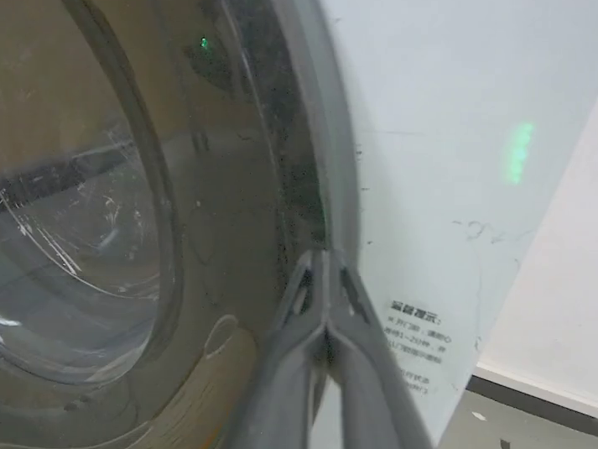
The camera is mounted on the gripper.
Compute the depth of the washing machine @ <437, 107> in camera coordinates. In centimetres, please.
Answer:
14.6 cm
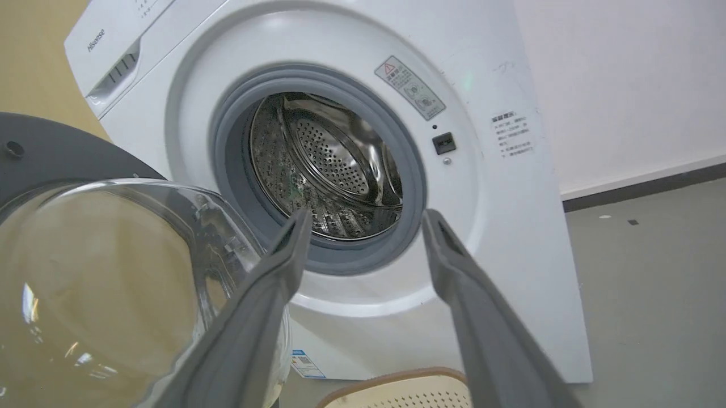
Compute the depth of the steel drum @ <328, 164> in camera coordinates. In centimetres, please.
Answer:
77.0 cm
